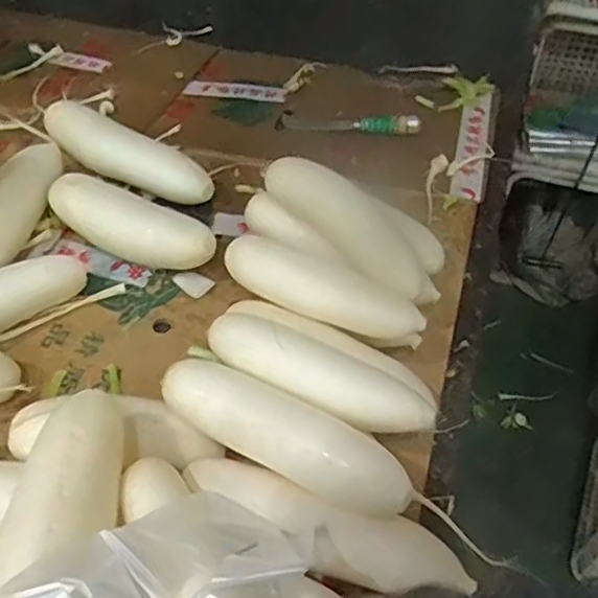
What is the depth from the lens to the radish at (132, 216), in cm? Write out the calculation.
Opposite edges: (49, 190), (211, 258)
Physical size across the view ≈ 20.2 cm
Size in the image = √((211 - 49)² + (258 - 190)²) = 176 px
Focal length ≈ 620 px
Distance from the camera = focal length · physical size / size in the image = 620 · 20.2 / 176 = 71.2 cm
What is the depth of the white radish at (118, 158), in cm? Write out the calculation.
Opposite edges: (43, 115), (213, 195)
Physical size across the view ≈ 24.0 cm
Size in the image = √((213 - 43)² + (195 - 115)²) = 188 px
Distance from the camera = focal length · physical size / size in the image = 620 · 24.0 / 188 = 79.1 cm
